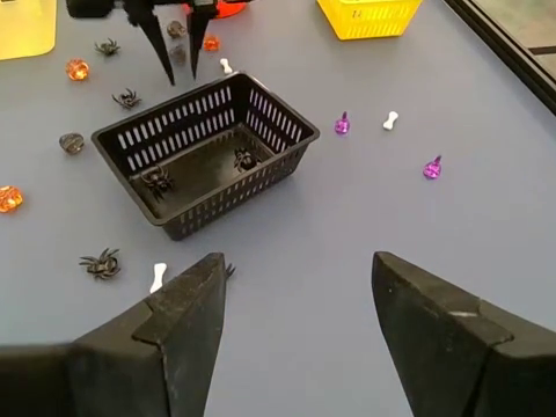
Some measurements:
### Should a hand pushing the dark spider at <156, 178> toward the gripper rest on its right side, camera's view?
No

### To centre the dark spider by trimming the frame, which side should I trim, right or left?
Right

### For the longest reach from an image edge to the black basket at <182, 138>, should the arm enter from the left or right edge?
Right

